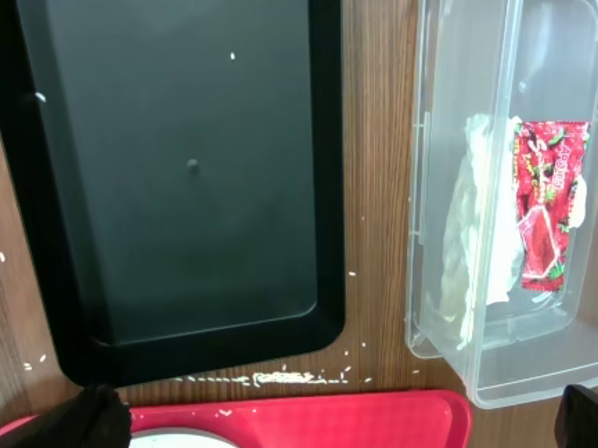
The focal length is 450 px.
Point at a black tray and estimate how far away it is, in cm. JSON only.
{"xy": [176, 180], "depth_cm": 29.6}
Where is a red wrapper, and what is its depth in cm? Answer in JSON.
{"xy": [543, 201], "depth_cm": 34.4}
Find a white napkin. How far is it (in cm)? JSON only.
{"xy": [474, 237], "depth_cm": 29.3}
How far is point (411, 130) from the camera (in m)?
0.342
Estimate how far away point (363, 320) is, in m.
0.380
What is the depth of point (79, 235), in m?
0.288
